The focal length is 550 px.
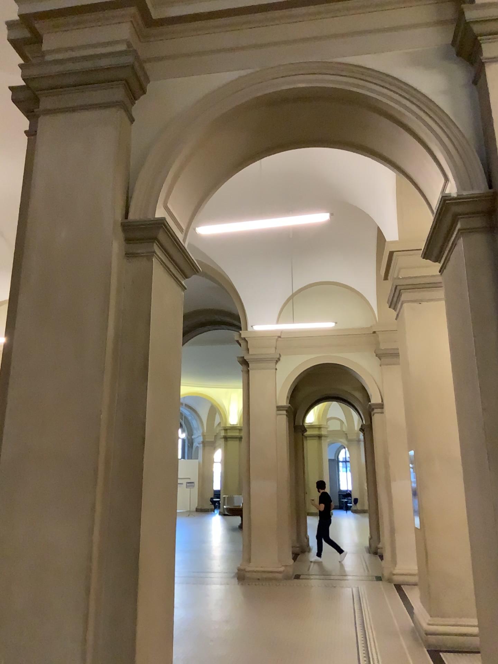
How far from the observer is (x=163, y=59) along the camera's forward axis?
3.62 m

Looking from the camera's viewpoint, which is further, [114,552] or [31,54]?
[31,54]

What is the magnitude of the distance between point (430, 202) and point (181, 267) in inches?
66.0

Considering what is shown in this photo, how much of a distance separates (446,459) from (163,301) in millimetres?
1992

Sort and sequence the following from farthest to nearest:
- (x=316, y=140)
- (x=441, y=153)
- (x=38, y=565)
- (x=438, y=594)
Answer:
(x=316, y=140) → (x=438, y=594) → (x=441, y=153) → (x=38, y=565)

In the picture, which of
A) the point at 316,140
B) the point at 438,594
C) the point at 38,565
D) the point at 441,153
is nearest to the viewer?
the point at 38,565

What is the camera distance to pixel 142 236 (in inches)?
129

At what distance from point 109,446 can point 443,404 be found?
6.80 ft

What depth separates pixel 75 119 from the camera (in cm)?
338

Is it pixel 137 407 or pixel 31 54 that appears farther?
pixel 31 54

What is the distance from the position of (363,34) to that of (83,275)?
89.5 inches

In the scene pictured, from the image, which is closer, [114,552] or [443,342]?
[114,552]

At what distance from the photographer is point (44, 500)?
2.78 meters

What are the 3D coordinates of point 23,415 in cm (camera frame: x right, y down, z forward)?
(-120, 48, 294)

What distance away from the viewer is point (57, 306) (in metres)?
3.08

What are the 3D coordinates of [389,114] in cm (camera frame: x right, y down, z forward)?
(85, -127, 333)

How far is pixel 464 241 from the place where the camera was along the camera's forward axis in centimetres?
301

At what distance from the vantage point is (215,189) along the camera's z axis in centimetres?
403

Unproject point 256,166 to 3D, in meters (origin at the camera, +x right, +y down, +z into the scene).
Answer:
(0.07, -1.19, 4.15)

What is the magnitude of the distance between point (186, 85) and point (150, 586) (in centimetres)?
298

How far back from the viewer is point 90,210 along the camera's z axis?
10.5 ft

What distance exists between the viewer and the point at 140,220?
3281mm

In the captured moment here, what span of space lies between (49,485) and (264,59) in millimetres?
2828
